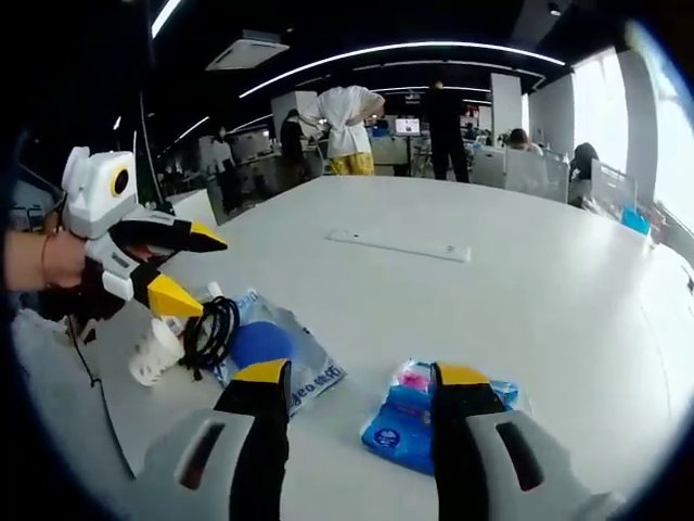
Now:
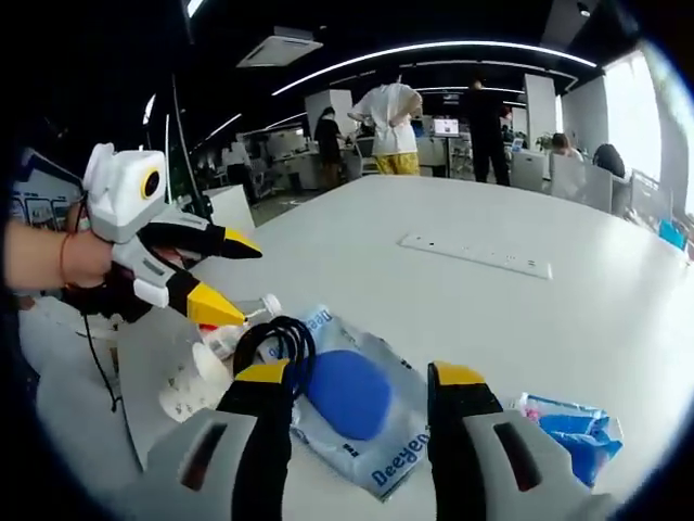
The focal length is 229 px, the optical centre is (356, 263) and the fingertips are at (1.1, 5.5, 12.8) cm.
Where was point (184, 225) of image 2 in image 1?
[154, 221]
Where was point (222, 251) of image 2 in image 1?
[190, 246]
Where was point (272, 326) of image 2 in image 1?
[211, 305]
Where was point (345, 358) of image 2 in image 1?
[262, 327]
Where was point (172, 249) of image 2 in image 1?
[144, 246]
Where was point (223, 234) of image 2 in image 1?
[190, 228]
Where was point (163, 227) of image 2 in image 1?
[134, 224]
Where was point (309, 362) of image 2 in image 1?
[233, 331]
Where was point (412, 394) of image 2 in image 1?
[308, 353]
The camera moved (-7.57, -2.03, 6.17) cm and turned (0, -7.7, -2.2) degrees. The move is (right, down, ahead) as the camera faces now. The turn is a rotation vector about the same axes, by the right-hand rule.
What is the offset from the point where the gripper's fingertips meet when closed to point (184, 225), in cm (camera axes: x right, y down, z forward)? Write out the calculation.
Same point in image 1: (154, 221)
Lens distortion: too large to triangulate
Depth ≈ 17.3 cm
Right of the camera ≈ -16.6 cm
Down from the camera ≈ -3.7 cm
From the fingertips = (right, down, depth) - fingertips = (-16.6, -3.7, 17.3) - (1.1, 5.5, 12.8) = (-17.7, -9.2, 4.5) cm
Between the fingers? no
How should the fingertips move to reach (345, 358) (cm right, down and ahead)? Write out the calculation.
Same point in image 1: (262, 327)
Lens distortion: too large to triangulate
Depth ≈ 22.6 cm
Right of the camera ≈ -1.2 cm
Down from the camera ≈ 9.9 cm
From the fingertips = (right, down, depth) - fingertips = (-1.2, 9.9, 22.6) - (1.1, 5.5, 12.8) = (-2.3, 4.4, 9.8) cm
Between the fingers? no
